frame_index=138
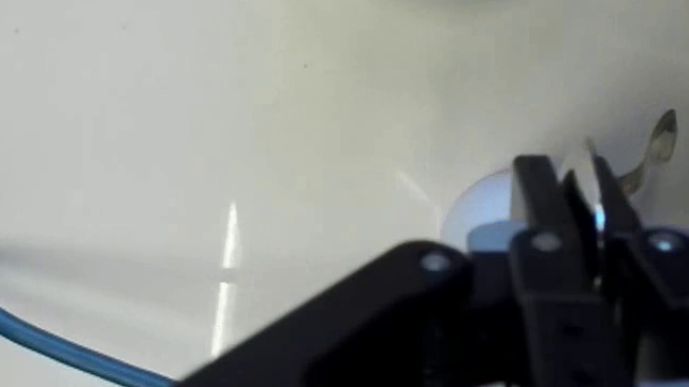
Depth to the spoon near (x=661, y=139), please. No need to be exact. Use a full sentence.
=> The photo places the spoon near (x=661, y=139) at a depth of 16 inches.
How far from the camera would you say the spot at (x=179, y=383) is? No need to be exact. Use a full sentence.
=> The distance between the lens and the spot at (x=179, y=383) is 4 inches.
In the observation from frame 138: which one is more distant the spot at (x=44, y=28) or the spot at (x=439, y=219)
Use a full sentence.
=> Between the spot at (x=44, y=28) and the spot at (x=439, y=219), the more distant from the lens is the spot at (x=439, y=219).
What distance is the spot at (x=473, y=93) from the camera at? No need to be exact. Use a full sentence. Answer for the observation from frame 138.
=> The range from the camera to the spot at (x=473, y=93) is 14 inches.
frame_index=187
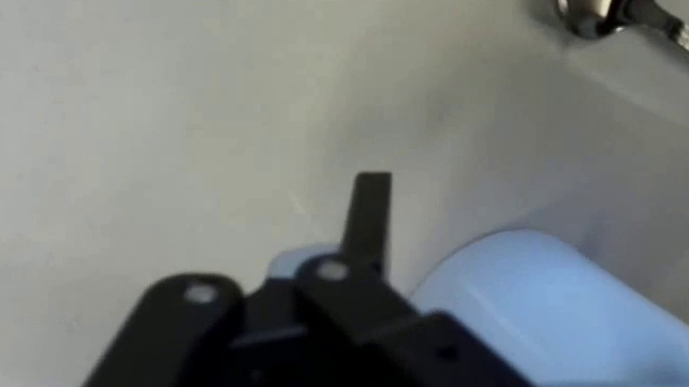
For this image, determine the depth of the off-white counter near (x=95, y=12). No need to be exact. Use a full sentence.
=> Along the camera's viewing axis, the off-white counter near (x=95, y=12) is 7 inches out.
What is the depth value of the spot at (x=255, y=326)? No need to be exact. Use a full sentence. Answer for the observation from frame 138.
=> In camera coordinates, the spot at (x=255, y=326) has a depth of 15 inches.
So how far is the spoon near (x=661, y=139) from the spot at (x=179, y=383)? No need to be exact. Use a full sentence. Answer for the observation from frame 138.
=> The direct distance between the spoon near (x=661, y=139) and the spot at (x=179, y=383) works out to 14 inches.
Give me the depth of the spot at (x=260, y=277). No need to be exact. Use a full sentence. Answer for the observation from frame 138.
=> The spot at (x=260, y=277) lies at roughly 15 inches from the camera.
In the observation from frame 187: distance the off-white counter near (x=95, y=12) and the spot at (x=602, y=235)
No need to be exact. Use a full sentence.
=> From the off-white counter near (x=95, y=12) to the spot at (x=602, y=235) it is 7 inches.
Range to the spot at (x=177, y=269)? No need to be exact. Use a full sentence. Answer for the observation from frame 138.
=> The spot at (x=177, y=269) is at a depth of 14 inches.
